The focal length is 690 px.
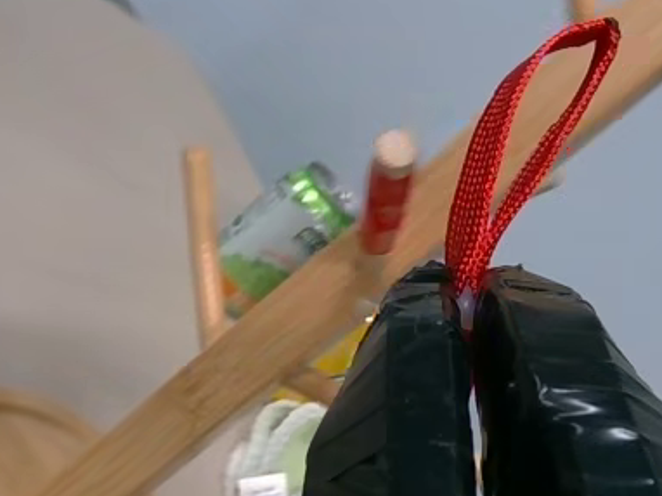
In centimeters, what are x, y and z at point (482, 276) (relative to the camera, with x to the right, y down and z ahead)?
(2.0, 0.4, 8.9)

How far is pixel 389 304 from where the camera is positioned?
3.18 inches

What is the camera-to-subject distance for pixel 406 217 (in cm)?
18.5

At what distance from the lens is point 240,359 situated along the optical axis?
7.94 inches

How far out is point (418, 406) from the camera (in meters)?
0.063

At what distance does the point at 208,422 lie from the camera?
206 mm

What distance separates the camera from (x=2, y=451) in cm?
27.4

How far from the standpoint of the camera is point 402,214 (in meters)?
0.167

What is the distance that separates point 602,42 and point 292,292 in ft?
0.393

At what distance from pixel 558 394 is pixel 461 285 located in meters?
0.029

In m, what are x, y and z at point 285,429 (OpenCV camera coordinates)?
(-0.026, 0.106, 0.408)

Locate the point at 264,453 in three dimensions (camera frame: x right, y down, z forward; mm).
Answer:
(-37, 117, 398)

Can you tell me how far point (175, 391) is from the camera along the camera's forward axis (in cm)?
20.9

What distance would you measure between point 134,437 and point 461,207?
159 mm

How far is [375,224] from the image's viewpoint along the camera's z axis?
17.0 cm

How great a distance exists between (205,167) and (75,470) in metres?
0.109
